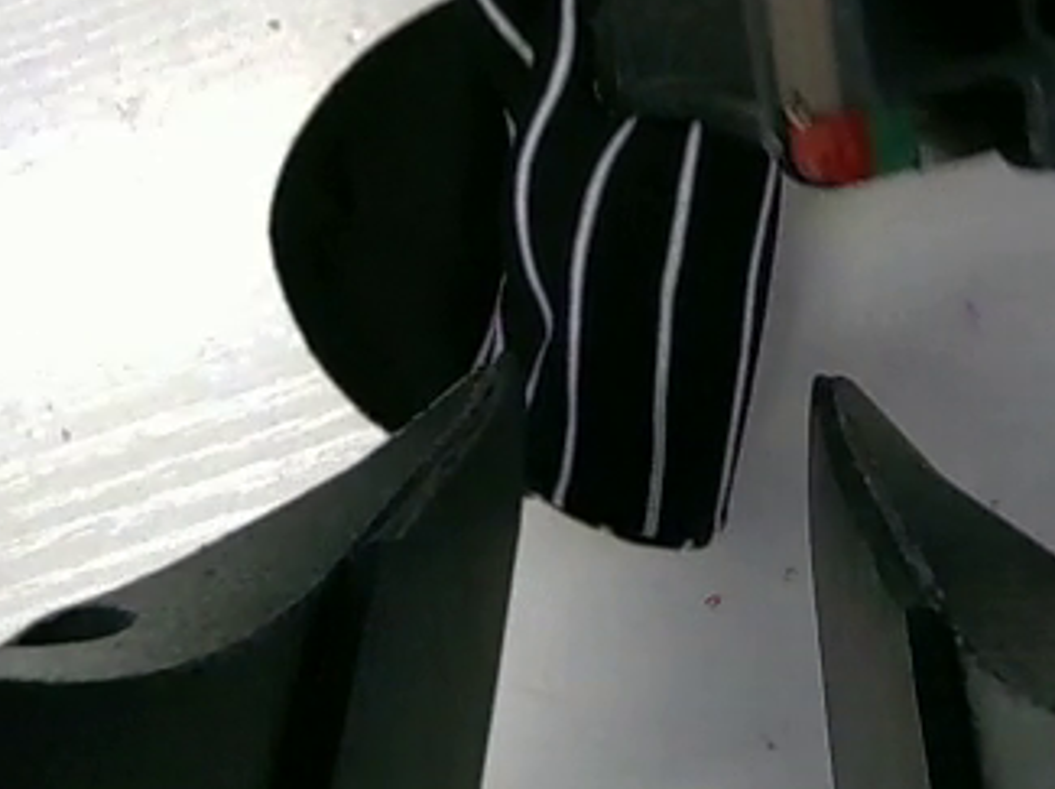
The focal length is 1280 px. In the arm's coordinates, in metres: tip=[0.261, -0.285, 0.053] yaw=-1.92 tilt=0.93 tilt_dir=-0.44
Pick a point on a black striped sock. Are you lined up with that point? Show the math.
Black striped sock: pixel (628, 274)
Where the gripper would land if lowered straight down: (651, 384)
Gap right in the picture ≈ -0.004 m
Gap up in the picture ≈ 0.014 m
Picture right, in the arm's axes = (cos(yaw), sin(yaw)) = (cos(-1.92), sin(-1.92)) = (-0.342, -0.940)
Picture up, in the arm's axes = (-sin(yaw), cos(yaw)) = (0.940, -0.342)
Move = gap right · picture right + gap up · picture up = -0.004 · (-0.342, -0.940) + 0.014 · (0.940, -0.342) = (0.015, -0.001) m
Goal = tip + move = (0.261, -0.285) + (0.015, -0.001) = (0.276, -0.286) m
Length of the move = √(0.015² + (-0.001)²) = 0.015 m
Lined up (within 0.02 m)? 0.015 < 0.02, so yes
